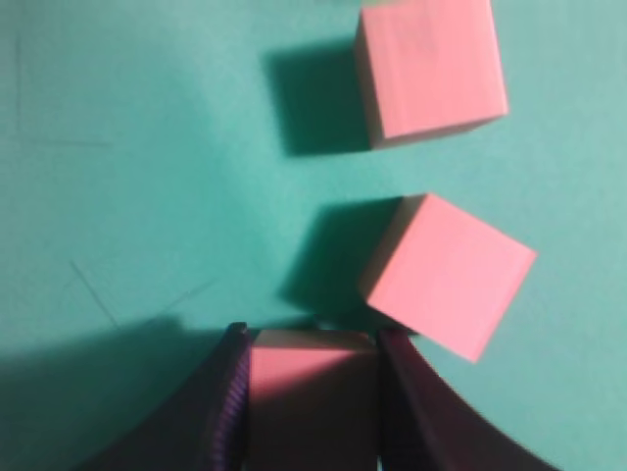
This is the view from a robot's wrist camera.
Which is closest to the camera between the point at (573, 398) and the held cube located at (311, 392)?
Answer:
The held cube located at (311, 392) is closest.
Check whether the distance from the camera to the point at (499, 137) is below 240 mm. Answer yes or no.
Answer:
yes
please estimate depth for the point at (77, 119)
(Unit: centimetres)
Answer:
The depth is 14.1 cm.
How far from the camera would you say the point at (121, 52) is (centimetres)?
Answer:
14.0 cm or so.
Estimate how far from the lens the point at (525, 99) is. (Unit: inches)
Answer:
Close to 5.6 in.
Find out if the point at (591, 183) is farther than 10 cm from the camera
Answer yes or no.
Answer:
yes
